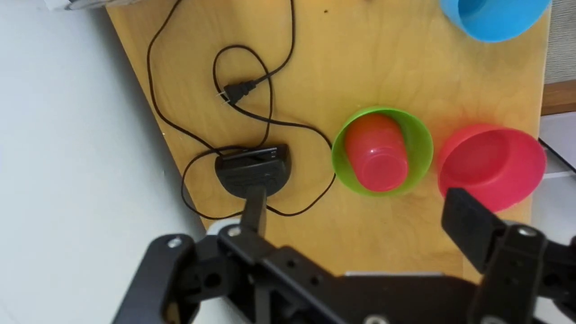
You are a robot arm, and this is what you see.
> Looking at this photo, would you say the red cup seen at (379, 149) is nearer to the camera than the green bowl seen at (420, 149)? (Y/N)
Y
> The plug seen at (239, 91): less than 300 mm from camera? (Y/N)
N
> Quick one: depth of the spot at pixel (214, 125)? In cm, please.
around 44.5 cm
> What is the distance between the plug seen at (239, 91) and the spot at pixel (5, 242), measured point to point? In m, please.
around 0.269 m
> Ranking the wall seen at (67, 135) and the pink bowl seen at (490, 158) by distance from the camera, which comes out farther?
the pink bowl
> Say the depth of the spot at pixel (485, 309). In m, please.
around 0.072 m
